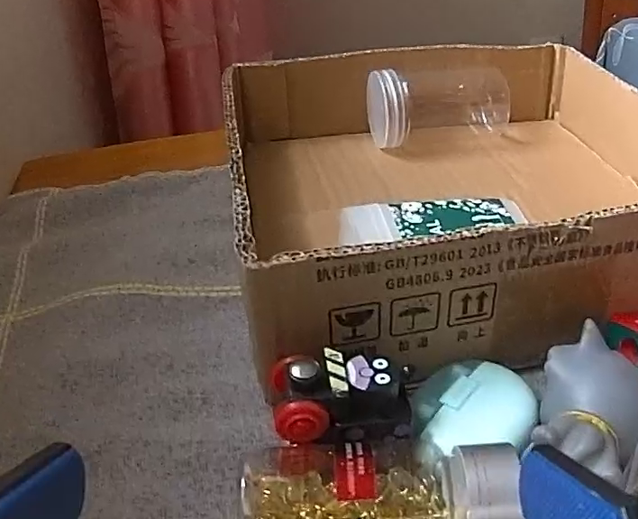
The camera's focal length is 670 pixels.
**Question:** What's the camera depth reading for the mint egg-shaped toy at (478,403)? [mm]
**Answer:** 254 millimeters

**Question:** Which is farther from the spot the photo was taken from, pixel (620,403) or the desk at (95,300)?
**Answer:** the desk at (95,300)

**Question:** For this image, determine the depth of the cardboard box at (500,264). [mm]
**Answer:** 256 millimeters

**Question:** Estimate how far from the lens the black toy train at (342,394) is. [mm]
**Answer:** 225 millimeters

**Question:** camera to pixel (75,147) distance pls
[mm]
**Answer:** 656 millimeters

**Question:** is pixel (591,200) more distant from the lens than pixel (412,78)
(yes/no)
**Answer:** no

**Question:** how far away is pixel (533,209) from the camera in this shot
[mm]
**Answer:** 380 millimeters

